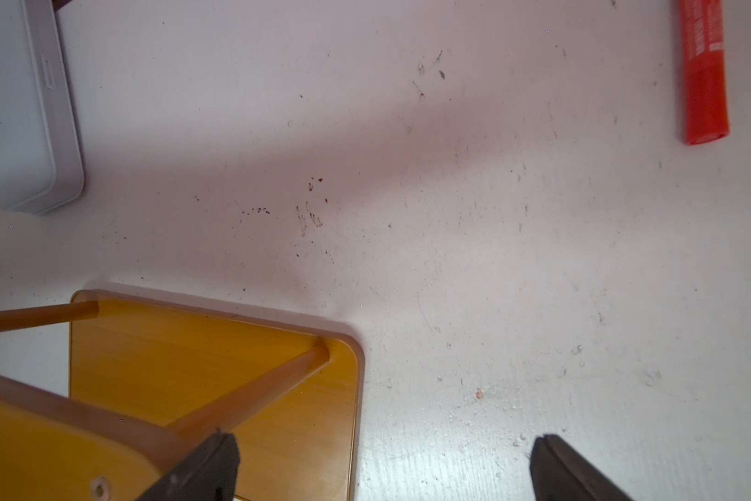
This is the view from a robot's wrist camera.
Report the horizontal and vertical correction that brings the gripper in line with the red marker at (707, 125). In inches, please. Positive means right and up. 6.2, 3.2
Along the approach axis, how far is the red marker ahead of the jaws in inches? 4.3
